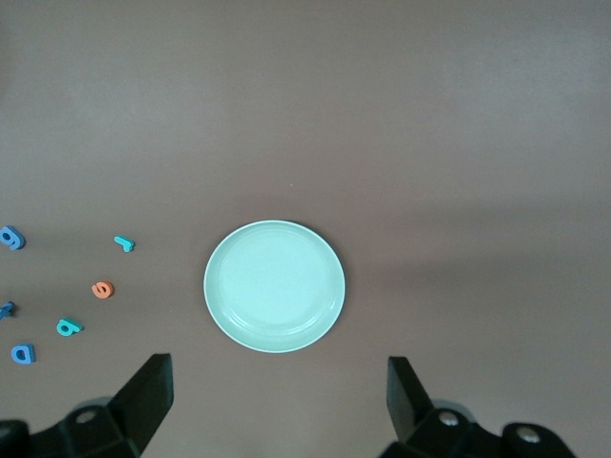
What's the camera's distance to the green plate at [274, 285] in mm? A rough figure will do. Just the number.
539
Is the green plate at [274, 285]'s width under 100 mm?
No
